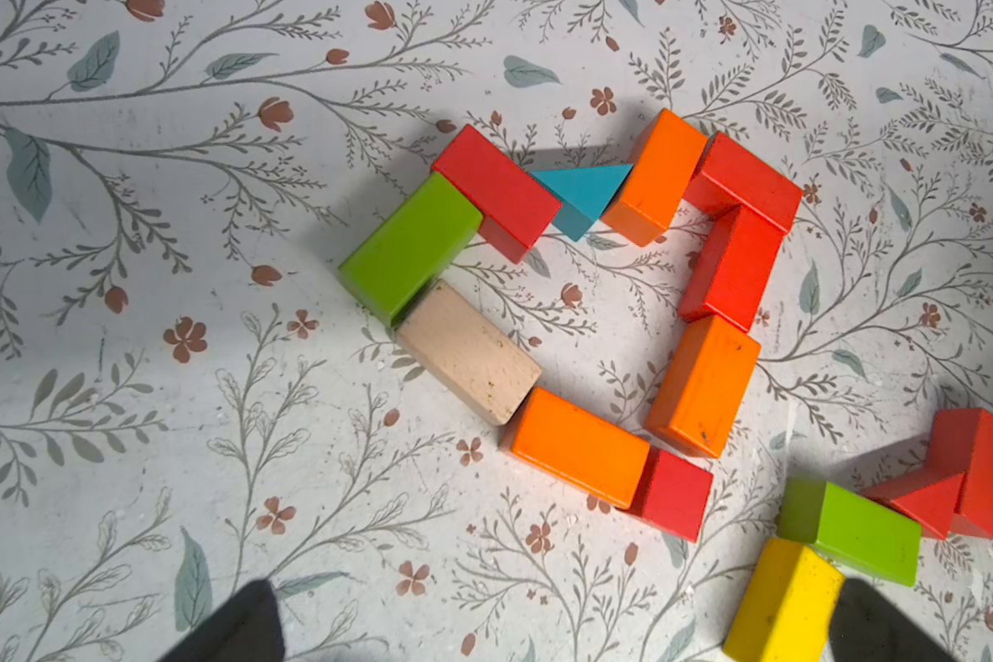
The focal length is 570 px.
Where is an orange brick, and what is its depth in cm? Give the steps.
Location: (713, 362)
Edges: (679, 447), (732, 324)
Size in pixels = √((732 - 679)² + (447 - 324)²) = 134 px
True size ≈ 6.3 cm
Depth = focal length · true size / size in pixels = 570 · 6.3 / 134 = 26.8 cm
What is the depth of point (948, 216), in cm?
38.2
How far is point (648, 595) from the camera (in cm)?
27.0
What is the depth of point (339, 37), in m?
0.29
